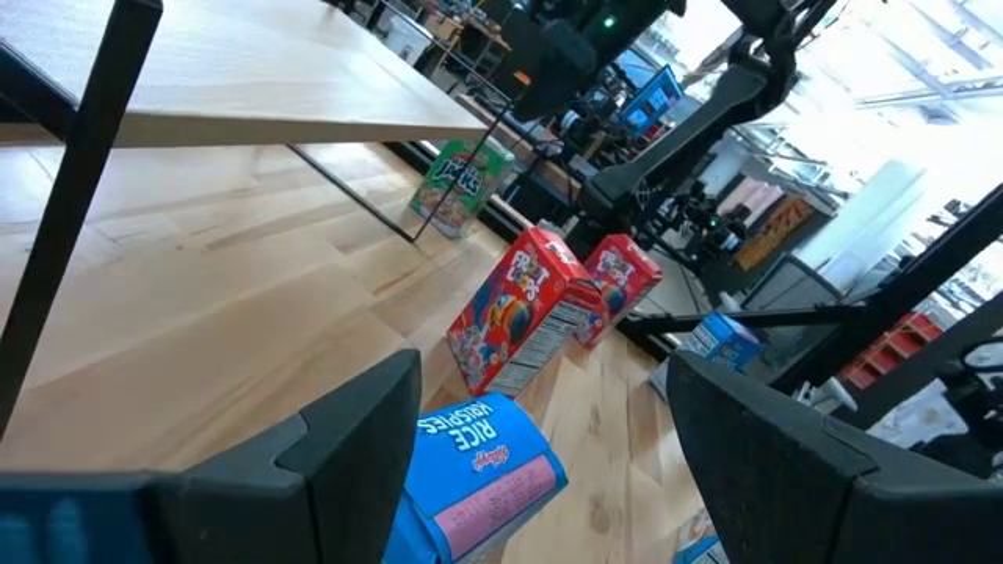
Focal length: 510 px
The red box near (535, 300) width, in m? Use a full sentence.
The true width of the red box near (535, 300) is 0.081 m.
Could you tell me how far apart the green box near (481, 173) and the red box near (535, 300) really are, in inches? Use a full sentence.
The distance separating the green box near (481, 173) and the red box near (535, 300) is roughly 10.3 in.
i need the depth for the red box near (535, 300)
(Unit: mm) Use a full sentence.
The red box near (535, 300) lies at roughly 373 mm from the camera.
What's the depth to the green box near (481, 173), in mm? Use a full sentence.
Measured from the camera, the green box near (481, 173) is 588 mm away.
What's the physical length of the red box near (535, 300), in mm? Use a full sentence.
In the real world, the longest dimension of the red box near (535, 300) is about 129 mm.
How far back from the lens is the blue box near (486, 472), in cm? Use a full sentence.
The distance from the camera to the blue box near (486, 472) is 14.3 cm.
